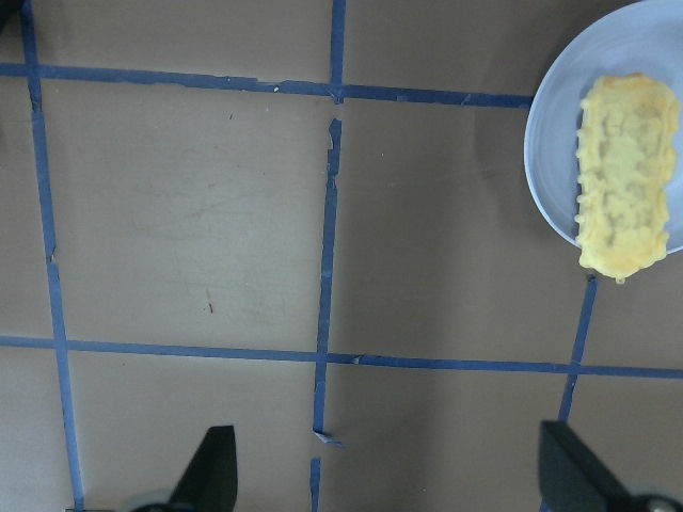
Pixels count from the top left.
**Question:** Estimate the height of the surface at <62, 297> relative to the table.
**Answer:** about 0.0 in

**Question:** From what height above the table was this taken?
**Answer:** about 16.4 in

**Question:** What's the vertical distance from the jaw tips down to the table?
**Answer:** about 11.0 in

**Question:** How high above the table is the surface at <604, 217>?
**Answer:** about 1.2 in

